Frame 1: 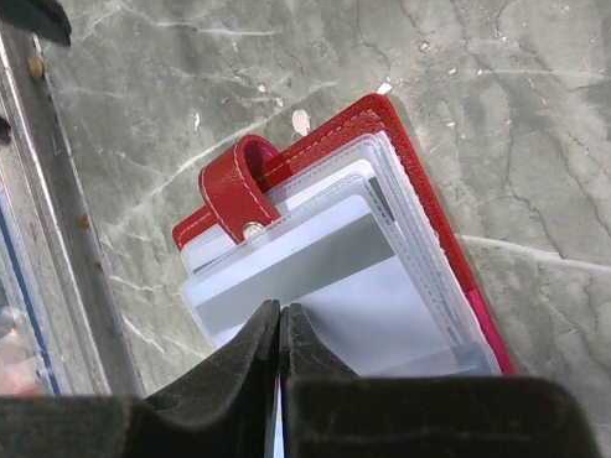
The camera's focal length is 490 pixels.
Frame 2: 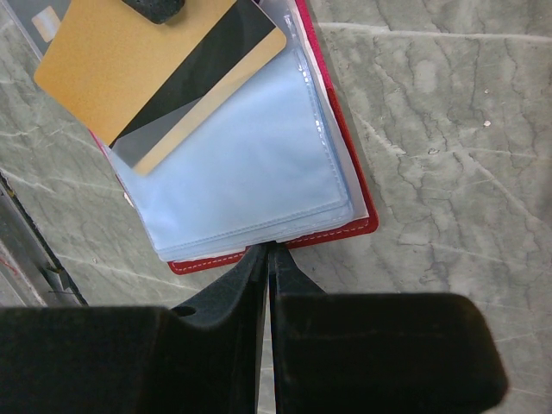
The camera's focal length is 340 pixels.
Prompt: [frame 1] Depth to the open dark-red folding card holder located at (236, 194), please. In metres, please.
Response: 0.147 m

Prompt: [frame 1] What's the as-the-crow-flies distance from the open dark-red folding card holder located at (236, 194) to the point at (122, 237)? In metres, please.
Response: 0.098 m

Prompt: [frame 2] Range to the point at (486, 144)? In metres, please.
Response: 0.113 m

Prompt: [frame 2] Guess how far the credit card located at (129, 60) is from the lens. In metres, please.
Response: 0.118 m

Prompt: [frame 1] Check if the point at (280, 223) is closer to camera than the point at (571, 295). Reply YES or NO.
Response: NO

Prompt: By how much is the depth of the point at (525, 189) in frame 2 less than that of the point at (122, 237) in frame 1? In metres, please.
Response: 0.105 m

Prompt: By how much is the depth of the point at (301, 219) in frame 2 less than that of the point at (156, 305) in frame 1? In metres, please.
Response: 0.087 m

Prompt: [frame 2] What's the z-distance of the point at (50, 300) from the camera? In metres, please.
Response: 0.223 m

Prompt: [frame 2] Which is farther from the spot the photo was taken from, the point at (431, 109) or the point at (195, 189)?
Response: The point at (195, 189)

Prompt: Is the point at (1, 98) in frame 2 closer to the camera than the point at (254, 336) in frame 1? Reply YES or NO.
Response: NO

